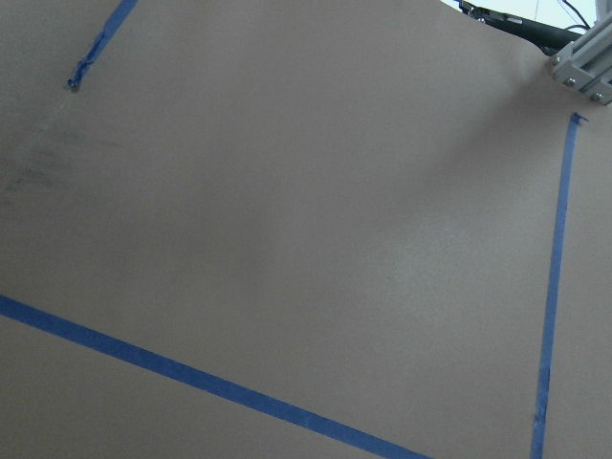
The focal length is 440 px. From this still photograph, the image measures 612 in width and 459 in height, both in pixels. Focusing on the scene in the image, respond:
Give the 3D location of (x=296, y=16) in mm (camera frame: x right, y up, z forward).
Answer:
(-8, 185, 381)

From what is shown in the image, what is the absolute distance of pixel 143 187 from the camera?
298 mm

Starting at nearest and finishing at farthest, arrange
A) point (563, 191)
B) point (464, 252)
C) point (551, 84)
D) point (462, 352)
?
point (462, 352), point (464, 252), point (563, 191), point (551, 84)

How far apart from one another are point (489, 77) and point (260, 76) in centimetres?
21.9

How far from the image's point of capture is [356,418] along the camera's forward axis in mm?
284

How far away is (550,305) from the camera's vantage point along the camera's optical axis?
0.350 meters

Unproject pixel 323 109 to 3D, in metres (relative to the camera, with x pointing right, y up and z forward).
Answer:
(0.014, 0.098, 0.356)

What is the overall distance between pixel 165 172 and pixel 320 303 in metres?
0.139

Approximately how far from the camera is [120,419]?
0.250 metres

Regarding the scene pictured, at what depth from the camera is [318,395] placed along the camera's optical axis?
0.283 metres

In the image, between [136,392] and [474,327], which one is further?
[474,327]

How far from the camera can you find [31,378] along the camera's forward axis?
246 mm

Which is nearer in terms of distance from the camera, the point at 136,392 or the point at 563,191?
the point at 136,392

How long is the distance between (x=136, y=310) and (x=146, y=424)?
0.215 feet

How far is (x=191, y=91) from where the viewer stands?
33.1 cm

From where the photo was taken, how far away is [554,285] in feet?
1.176

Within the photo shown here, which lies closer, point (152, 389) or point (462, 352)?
point (152, 389)

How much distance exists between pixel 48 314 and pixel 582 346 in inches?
14.90

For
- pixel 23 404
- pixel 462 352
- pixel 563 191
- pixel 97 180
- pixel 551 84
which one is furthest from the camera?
pixel 551 84

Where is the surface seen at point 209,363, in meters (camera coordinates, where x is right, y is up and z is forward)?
(-0.059, -0.081, 0.272)

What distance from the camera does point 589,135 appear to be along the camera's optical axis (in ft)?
1.400

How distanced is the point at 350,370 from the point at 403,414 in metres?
0.045

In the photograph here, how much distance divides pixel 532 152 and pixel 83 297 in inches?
14.90
